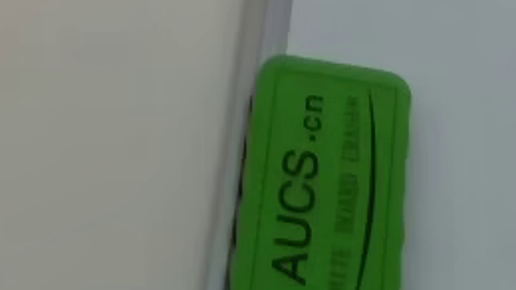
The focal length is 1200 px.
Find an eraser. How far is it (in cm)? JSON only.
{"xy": [318, 211], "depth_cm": 40.3}
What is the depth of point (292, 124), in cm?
41.6
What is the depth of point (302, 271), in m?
0.393
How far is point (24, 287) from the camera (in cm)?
40.3
